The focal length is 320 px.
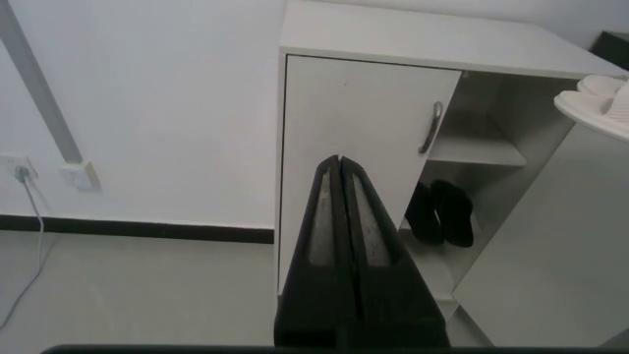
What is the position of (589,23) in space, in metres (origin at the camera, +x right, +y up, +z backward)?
(0.678, 0.385, -0.776)

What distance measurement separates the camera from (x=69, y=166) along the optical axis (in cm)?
98.0

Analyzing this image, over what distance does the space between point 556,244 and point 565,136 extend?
229 millimetres

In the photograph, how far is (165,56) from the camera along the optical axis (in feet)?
2.608

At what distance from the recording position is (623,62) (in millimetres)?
717

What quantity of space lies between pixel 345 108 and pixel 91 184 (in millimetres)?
927

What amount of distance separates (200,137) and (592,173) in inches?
36.66

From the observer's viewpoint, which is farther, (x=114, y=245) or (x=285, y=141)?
(x=114, y=245)

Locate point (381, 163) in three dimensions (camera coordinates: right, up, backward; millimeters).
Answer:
(134, 33, -621)

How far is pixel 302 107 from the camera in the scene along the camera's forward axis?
0.533 m

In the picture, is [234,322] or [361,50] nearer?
[361,50]

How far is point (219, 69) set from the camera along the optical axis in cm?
81.7

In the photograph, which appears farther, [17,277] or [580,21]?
[17,277]

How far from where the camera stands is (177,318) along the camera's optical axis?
3.377 ft

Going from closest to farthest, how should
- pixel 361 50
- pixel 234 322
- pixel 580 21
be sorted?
pixel 361 50 < pixel 580 21 < pixel 234 322

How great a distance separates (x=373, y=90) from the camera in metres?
0.519

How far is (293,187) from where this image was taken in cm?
65.1

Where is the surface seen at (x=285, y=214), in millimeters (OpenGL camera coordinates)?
(-59, -75, -706)

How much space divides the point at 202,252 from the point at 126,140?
48.7cm

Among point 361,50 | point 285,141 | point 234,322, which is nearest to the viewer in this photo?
point 361,50

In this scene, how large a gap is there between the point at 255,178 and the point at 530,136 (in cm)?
76.6

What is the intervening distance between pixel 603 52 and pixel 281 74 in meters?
0.807

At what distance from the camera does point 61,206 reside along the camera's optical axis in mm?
1123
